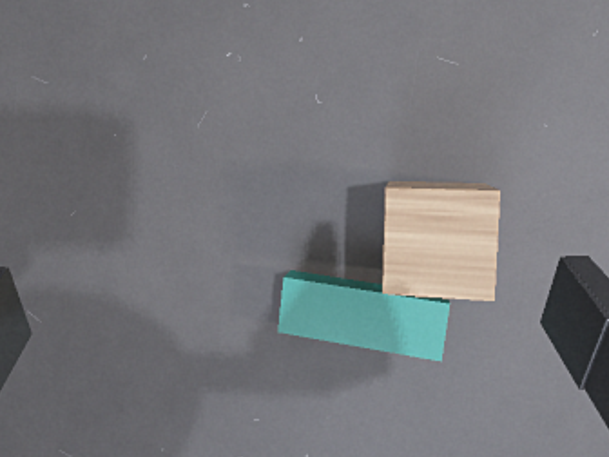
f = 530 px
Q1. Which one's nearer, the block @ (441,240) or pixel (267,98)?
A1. The block @ (441,240).

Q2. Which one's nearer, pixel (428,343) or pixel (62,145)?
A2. Pixel (428,343).

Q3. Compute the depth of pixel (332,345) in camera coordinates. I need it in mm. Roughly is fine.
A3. 269 mm.

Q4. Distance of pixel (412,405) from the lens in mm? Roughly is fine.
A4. 265 mm.

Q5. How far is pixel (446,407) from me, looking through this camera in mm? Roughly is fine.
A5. 262 mm.

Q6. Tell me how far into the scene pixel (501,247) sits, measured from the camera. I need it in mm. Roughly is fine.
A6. 246 mm.

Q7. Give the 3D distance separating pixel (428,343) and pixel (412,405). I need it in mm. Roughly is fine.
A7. 41 mm.

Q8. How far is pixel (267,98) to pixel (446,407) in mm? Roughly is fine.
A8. 172 mm.

